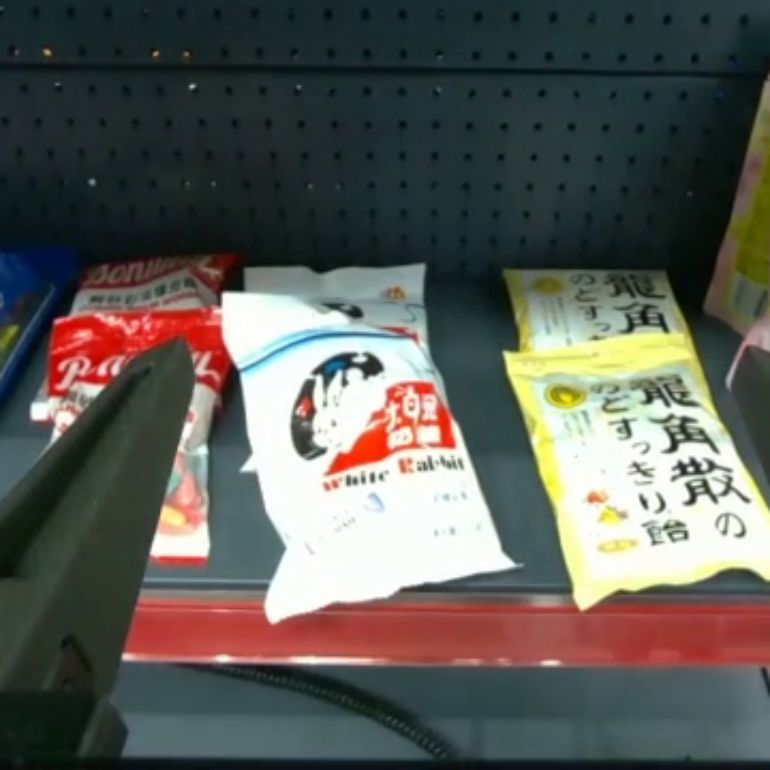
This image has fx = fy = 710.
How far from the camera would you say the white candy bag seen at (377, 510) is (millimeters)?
Approximately 329 mm.
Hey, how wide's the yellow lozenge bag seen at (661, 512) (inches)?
I'd estimate 4.2 in.
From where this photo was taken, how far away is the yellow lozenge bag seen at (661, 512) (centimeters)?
Its depth is about 35.0 cm.
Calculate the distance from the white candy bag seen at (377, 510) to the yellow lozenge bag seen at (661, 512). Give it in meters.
Straight line: 0.142 m.
